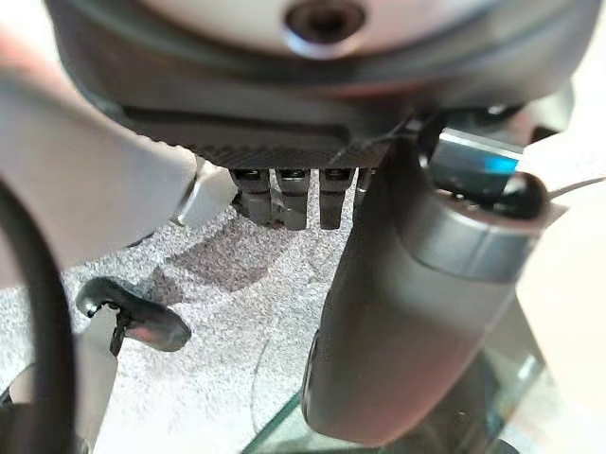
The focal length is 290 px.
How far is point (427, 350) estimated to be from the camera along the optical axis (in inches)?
2.45

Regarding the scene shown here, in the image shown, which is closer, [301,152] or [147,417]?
[301,152]

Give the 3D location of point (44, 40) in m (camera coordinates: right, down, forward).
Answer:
(-0.084, -0.062, 0.086)

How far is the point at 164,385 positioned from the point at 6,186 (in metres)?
0.60

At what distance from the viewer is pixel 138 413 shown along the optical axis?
0.57 m

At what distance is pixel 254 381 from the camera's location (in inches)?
23.83

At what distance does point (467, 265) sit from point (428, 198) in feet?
0.05

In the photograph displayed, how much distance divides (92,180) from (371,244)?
5.05 inches

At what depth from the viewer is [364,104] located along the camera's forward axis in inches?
2.01

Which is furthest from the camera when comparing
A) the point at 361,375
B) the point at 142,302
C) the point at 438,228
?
the point at 142,302

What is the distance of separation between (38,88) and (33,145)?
20 mm

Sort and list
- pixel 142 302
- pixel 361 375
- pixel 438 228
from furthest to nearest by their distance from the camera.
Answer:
pixel 142 302 → pixel 361 375 → pixel 438 228

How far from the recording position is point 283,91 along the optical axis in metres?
0.05

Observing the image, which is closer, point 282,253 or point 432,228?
point 432,228

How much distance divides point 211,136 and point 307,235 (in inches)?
19.22

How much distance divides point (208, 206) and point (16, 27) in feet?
0.51

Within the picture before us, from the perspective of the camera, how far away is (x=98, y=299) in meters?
0.47

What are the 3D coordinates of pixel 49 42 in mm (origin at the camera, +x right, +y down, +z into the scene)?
(-82, -61, 86)

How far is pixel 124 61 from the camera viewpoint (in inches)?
1.79

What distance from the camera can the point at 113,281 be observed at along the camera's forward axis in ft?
1.66

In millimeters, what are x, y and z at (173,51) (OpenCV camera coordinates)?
(-22, -29, 43)

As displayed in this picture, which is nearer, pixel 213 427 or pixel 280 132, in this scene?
pixel 280 132

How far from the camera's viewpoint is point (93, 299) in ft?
1.54
